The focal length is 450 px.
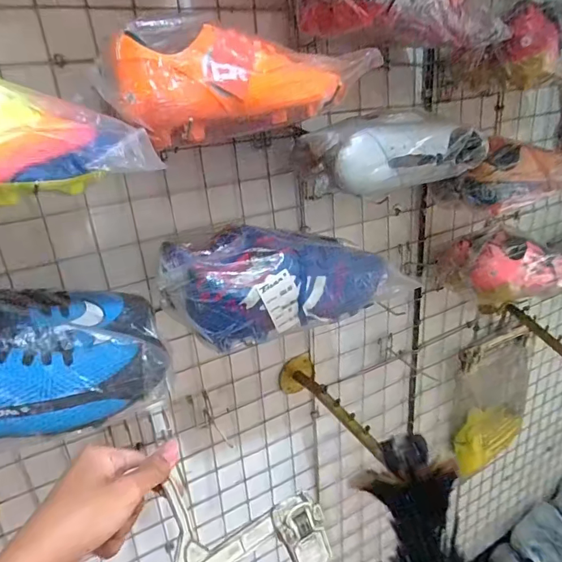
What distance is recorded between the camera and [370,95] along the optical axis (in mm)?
672

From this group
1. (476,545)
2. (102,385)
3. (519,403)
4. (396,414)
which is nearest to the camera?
(102,385)

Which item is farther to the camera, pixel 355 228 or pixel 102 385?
pixel 355 228

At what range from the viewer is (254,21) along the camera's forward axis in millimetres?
555

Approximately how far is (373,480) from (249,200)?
0.387 m

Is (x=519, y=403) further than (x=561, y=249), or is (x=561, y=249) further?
(x=519, y=403)

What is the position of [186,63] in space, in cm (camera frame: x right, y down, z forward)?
(-8.1, -18.7, 38.4)

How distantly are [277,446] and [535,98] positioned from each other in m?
0.820

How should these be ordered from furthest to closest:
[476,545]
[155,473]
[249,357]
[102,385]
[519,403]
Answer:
[476,545], [519,403], [249,357], [102,385], [155,473]

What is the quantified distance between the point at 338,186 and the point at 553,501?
1490 mm

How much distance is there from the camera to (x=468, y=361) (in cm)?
93.8

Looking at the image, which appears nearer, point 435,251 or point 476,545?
point 435,251

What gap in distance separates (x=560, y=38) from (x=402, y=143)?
261mm

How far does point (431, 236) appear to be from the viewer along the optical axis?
2.751 ft

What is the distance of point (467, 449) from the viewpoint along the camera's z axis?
3.507 ft

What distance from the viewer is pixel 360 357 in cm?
83.7

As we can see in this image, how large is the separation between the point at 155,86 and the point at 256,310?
23.2 cm

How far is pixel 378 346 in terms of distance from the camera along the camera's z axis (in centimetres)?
85.0

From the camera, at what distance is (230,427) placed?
73.7cm

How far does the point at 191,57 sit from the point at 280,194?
0.926ft

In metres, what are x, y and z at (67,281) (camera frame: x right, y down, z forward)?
(-0.256, 0.001, 0.537)

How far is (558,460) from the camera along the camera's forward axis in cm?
146.9

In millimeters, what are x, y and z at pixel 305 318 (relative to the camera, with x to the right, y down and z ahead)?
(27, 43, 507)
